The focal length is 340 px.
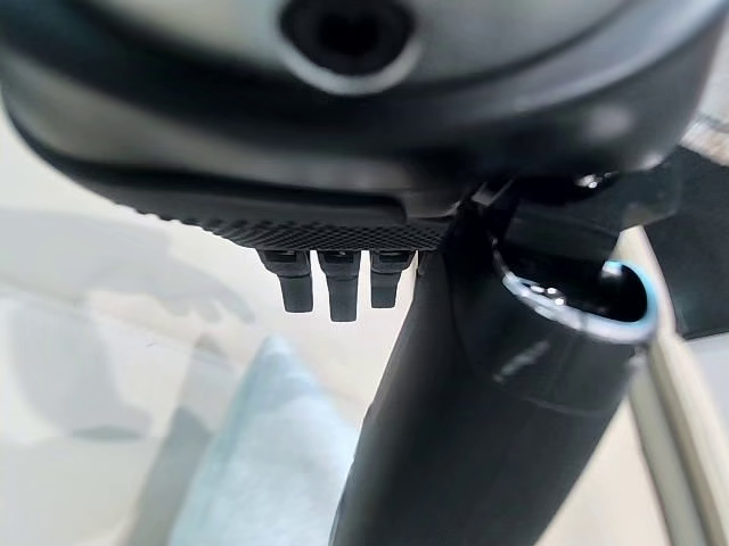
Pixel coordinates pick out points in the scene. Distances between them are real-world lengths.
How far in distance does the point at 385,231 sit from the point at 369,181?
2.2 centimetres

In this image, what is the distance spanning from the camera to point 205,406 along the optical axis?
0.223 m

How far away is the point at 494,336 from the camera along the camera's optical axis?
0.069 meters

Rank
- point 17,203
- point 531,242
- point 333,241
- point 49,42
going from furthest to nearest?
1. point 17,203
2. point 333,241
3. point 531,242
4. point 49,42

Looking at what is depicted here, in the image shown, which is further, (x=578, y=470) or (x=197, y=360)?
(x=197, y=360)

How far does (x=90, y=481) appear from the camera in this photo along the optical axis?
17.6 cm

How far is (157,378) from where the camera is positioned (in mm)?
207

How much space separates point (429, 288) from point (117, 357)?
20.1 cm

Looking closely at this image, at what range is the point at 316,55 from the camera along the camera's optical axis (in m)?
0.046

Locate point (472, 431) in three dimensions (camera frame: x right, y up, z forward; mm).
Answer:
(20, -32, 76)

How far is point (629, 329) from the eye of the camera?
6.2cm

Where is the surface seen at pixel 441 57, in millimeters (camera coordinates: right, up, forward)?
(8, 30, 45)

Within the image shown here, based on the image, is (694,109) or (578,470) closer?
(694,109)

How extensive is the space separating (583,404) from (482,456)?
0.024 m

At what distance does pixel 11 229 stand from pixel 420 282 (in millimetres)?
219

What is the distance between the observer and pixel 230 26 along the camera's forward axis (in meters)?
0.043

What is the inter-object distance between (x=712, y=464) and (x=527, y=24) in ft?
2.213

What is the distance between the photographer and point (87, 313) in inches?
7.43

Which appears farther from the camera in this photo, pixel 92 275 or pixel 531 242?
pixel 92 275

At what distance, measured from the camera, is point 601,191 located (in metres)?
0.064

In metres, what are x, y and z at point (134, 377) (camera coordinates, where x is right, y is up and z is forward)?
(-0.141, -0.052, 0.199)

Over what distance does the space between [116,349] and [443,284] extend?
0.674 ft

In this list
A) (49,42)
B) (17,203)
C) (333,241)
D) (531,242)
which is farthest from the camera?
(17,203)
